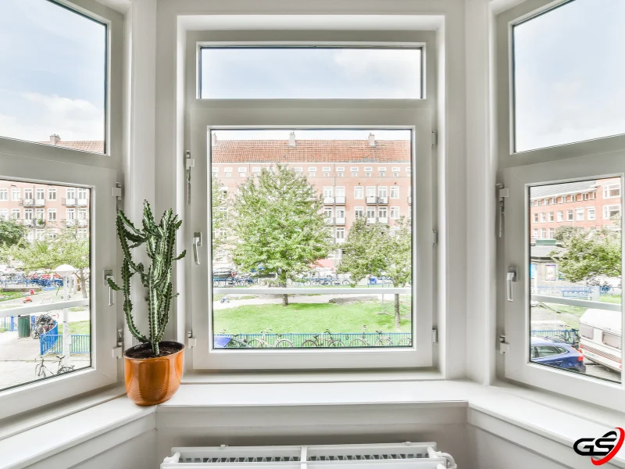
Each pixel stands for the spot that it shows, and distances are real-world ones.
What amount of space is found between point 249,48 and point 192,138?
1.65 feet

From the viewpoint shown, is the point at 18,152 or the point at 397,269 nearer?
the point at 18,152

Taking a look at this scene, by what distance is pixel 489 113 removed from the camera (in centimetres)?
135

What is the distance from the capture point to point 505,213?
1355 mm

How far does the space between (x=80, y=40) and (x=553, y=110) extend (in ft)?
6.17

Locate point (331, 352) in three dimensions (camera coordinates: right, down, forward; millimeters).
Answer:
(87, 534, 1471)

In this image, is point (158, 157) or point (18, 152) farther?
point (158, 157)

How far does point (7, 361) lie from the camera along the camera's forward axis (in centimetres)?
111

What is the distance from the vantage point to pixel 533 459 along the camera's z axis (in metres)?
1.08

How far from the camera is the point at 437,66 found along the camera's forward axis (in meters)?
1.48

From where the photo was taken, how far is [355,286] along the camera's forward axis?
1500mm

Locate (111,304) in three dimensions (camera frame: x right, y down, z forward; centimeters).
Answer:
(-82, 29, 132)

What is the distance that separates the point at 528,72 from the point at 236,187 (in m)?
1.32

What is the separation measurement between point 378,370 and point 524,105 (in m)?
1.29

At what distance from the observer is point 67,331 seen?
49.0 inches

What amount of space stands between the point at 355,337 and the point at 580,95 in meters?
1.30

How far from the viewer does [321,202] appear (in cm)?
149

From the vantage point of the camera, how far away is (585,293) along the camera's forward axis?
1.18 meters

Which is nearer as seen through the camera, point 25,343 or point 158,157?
point 25,343

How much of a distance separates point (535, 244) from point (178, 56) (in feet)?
5.56

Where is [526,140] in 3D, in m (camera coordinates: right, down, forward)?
(0.88, -0.39, 1.33)
